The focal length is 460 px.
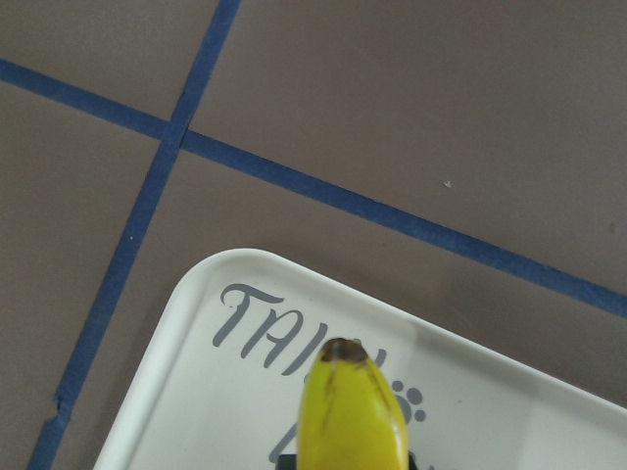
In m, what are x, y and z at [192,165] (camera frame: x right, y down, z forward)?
(-0.057, -0.034, 0.213)

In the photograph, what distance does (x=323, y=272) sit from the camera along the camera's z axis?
0.684ft

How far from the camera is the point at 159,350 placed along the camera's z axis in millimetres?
199

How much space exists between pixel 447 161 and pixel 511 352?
0.092 metres

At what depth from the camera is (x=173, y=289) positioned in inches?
8.19

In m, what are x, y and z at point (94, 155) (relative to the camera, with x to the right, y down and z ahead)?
(-0.103, -0.039, 0.214)

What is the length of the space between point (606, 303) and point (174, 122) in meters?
0.217

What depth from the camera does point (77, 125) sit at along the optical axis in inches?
8.47

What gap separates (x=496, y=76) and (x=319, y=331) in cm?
14.6

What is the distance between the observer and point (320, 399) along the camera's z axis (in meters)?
0.130

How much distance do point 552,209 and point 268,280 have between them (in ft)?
0.443

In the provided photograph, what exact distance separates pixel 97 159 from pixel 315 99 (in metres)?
0.106

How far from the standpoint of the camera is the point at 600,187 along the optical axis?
21.2 centimetres

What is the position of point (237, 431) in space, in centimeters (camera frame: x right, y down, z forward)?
(-3.3, 8.5, 20.0)

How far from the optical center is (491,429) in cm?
20.1

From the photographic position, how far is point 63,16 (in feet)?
0.722

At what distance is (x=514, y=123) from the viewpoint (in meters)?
0.215

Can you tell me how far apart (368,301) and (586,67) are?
154 millimetres
